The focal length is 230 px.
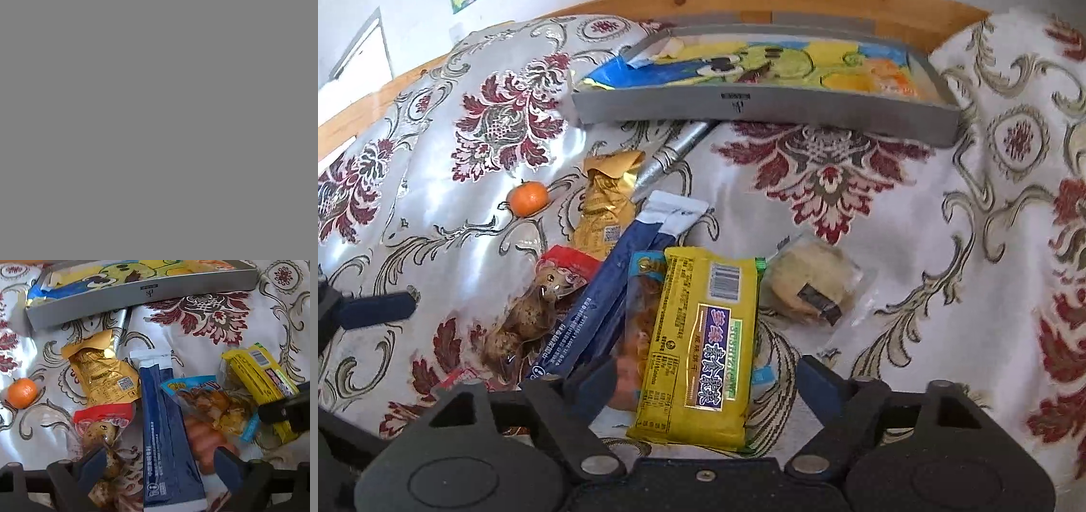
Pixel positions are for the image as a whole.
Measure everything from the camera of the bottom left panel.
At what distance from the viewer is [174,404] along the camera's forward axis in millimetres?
199

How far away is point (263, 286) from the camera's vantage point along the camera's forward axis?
0.320 m

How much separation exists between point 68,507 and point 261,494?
0.214 ft

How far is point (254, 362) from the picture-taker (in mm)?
213

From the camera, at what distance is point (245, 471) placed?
0.092 m

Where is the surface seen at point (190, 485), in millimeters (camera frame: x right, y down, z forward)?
(26, 73, 158)

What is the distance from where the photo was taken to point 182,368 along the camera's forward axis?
0.837ft

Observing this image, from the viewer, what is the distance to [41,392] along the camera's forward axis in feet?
0.787

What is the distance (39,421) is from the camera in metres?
0.211

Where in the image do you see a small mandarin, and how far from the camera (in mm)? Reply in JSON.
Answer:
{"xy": [21, 392], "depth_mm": 227}

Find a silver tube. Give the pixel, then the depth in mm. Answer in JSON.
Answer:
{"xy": [121, 323], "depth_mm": 293}

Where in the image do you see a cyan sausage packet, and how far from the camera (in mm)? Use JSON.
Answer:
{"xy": [208, 402], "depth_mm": 200}

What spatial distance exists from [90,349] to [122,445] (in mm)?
108

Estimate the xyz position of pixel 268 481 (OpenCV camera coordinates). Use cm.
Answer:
(4.3, 3.6, 7.6)

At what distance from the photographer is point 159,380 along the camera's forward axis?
217mm

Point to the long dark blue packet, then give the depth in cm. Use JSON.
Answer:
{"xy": [164, 427], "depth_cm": 18.8}

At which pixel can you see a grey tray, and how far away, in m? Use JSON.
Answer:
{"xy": [145, 292], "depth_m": 0.293}

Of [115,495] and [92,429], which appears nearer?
[115,495]

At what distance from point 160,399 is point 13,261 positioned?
0.475 metres

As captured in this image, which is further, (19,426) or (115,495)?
(19,426)

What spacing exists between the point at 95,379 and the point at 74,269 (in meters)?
0.356

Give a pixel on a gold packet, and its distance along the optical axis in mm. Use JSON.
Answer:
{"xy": [101, 373], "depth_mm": 230}
